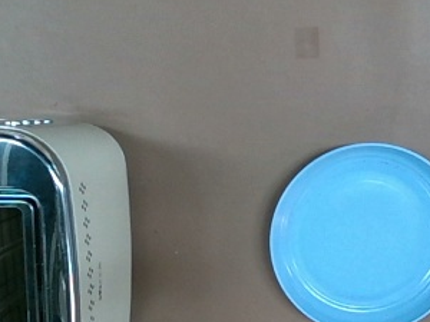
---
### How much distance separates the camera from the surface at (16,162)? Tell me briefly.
39.6 cm, roughly.

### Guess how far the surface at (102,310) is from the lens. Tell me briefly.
Roughly 47.1 cm from the viewpoint.

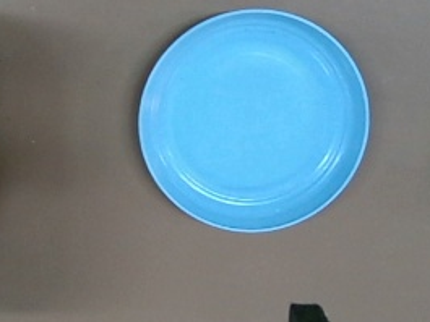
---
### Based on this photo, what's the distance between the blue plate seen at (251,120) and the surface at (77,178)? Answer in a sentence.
The distance is about 16.7 cm.

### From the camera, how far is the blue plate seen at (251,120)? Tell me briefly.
56.4 cm or so.

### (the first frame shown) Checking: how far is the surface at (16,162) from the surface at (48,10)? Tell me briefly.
Around 22.8 cm, point to point.

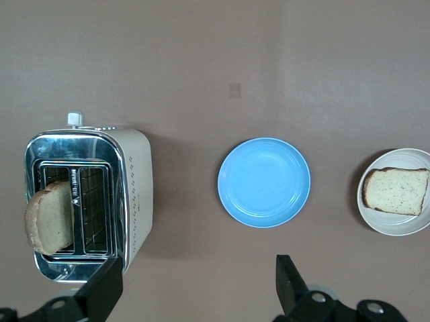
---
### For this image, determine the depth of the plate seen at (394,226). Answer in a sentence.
I'd say 58.1 cm.

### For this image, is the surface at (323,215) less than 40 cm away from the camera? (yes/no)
No.

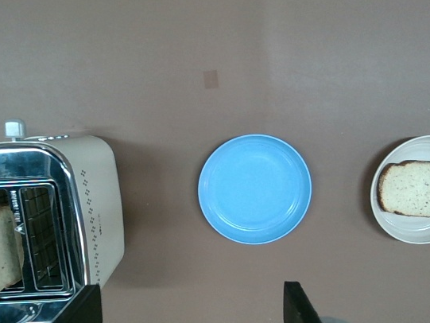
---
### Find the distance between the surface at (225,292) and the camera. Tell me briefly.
Approximately 59.0 cm.

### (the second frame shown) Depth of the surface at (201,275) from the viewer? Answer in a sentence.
Its depth is about 61.1 cm.

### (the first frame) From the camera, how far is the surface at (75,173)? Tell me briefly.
Depth: 42.2 cm.

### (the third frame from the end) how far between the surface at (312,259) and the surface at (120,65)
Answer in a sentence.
That's roughly 25.6 cm.

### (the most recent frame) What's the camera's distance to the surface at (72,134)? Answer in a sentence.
The depth is 54.7 cm.

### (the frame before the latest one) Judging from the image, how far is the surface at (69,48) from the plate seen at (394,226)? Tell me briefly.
Best guess: 79.9 cm.

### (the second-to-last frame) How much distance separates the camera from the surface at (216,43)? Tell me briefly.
Around 53.1 cm.

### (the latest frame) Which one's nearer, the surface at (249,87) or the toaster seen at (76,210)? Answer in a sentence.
The toaster seen at (76,210) is the nearer one.

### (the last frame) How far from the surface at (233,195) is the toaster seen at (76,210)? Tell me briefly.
About 26.9 cm apart.

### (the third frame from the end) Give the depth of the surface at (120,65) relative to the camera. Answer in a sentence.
The camera is 54.4 cm from the surface at (120,65).

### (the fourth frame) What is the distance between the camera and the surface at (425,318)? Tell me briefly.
Close to 59.8 cm.

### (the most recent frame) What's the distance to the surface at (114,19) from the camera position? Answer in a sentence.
The camera is 52.0 cm from the surface at (114,19).

